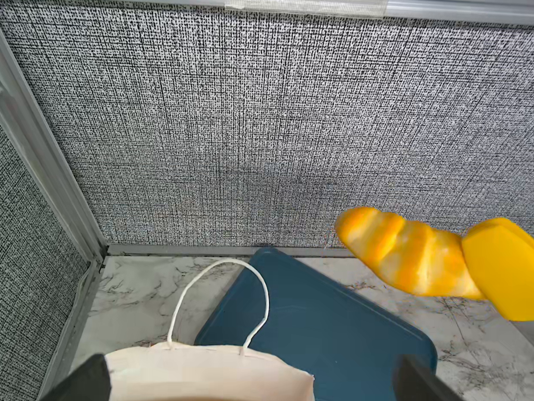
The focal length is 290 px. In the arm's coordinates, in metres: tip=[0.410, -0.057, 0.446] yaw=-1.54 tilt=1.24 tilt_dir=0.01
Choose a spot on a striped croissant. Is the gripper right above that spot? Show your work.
Striped croissant: pixel (413, 255)
Spot straight below the gripper: below the image
Offset right in the image: about 0.137 m
Offset up in the image: about 0.099 m
Image right, in the arm's axes = (cos(yaw), sin(yaw)) = (cos(-1.54), sin(-1.54)) = (0.031, -1.000)
Image up, in the arm's axes = (-sin(yaw), cos(yaw)) = (1.000, 0.031)
Move = offset right * image right + offset up * image up = 0.137 * (0.031, -1.000) + 0.099 * (1.000, 0.031) = (0.103, -0.134) m
New position = tip + move = (0.410, -0.057) + (0.103, -0.134) = (0.513, -0.191) m
Length of the move = sqrt(0.103^2 + (-0.134)^2) = 0.169 m
Lined up (within 0.02 m)? 0.169 >= 0.02, so no
